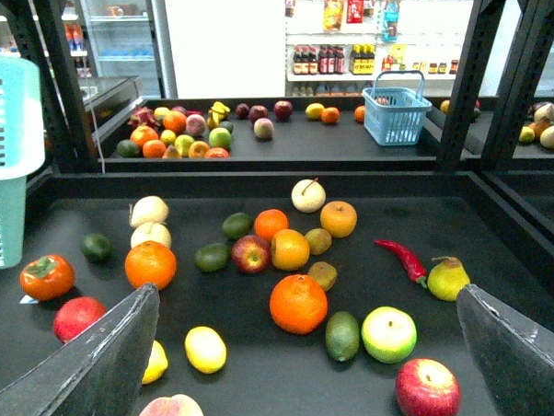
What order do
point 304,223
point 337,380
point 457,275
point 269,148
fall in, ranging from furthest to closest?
point 269,148 > point 304,223 > point 457,275 > point 337,380

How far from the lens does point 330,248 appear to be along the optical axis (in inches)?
33.11

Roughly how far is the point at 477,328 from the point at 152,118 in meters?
1.625

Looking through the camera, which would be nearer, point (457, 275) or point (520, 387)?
point (520, 387)

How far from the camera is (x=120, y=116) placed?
1.515 meters

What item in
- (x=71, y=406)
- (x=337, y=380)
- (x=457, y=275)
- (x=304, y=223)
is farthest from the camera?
(x=304, y=223)

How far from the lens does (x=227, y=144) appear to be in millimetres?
1418

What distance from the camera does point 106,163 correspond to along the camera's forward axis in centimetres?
108.5

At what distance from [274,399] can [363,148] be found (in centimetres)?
107.4

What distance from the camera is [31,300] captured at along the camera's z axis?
2.288 ft

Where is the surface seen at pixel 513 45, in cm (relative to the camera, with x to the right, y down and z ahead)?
(58.1, -39.8, 90.0)

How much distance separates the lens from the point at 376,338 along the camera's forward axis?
1.842 ft

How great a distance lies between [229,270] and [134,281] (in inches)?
7.48

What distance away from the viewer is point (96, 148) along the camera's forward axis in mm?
1060

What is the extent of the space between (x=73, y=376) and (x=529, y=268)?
908 millimetres

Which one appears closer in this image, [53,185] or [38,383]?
[38,383]

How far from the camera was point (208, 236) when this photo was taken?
0.881 metres

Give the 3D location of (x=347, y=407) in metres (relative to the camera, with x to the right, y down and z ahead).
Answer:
(0.100, 0.282, 0.511)

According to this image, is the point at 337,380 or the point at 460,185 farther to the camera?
the point at 460,185

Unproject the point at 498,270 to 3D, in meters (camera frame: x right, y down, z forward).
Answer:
(0.466, 0.131, 0.766)

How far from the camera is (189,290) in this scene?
0.723 m

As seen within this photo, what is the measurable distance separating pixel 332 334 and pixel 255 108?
1312mm

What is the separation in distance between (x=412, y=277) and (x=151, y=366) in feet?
1.677
